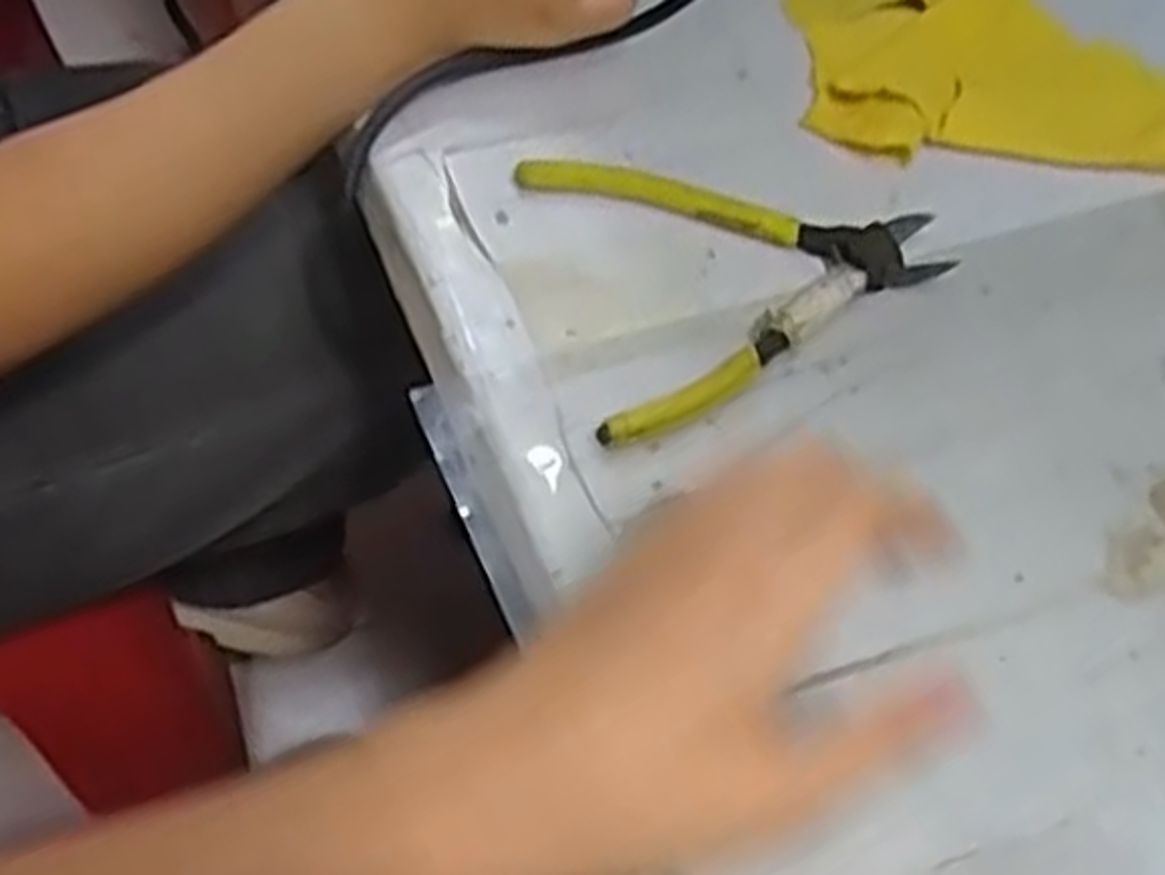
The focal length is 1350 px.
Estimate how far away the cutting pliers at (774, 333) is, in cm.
46.0
